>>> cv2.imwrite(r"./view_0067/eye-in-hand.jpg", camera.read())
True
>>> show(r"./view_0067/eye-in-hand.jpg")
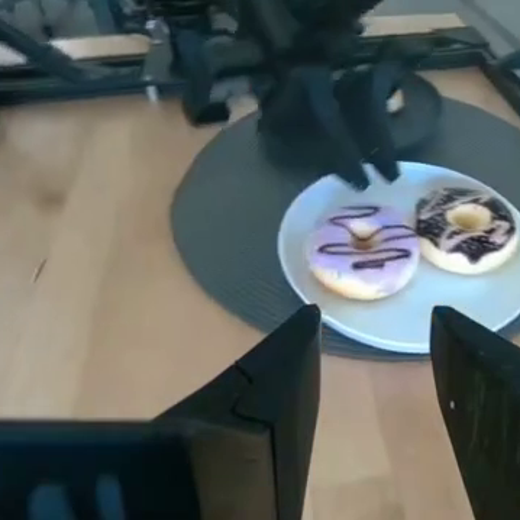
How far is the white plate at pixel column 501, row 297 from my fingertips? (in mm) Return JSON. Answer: {"result_mm": 245}
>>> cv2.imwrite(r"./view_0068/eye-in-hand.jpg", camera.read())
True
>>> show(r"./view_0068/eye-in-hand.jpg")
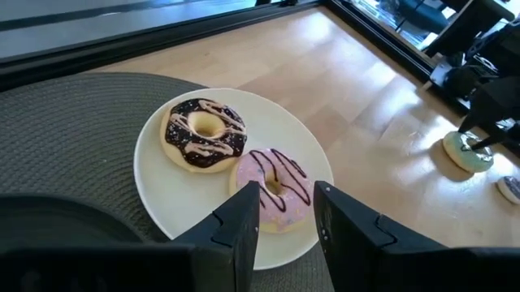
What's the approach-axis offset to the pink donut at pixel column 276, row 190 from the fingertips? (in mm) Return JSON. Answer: {"result_mm": 120}
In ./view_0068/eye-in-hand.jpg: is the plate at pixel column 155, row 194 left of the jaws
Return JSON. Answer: {"result": true}
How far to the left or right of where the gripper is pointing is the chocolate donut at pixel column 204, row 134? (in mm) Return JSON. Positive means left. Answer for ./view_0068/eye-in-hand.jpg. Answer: {"left_mm": 66}
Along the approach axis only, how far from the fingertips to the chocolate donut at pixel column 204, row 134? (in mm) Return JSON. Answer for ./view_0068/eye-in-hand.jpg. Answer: {"result_mm": 143}
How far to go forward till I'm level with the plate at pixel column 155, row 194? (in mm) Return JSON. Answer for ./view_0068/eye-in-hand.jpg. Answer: {"result_mm": 87}
